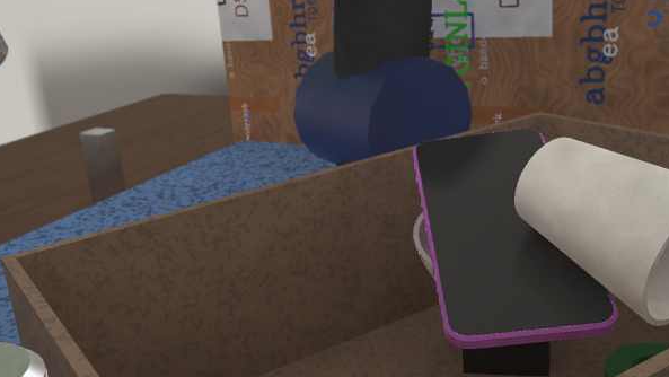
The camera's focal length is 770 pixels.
Question: Next, the distance between the cup at pixel (632, 225) and the phone at pixel (499, 248). Report lengths in m. Format: JSON
Answer: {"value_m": 0.078}

Question: What distance separates the phone at pixel (499, 248) from the camera (m)? Format: JSON
Answer: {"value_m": 0.387}

Question: Checking: how far is the cup at pixel (632, 225) from my camera right now (m)? Format: JSON
Answer: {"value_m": 0.322}

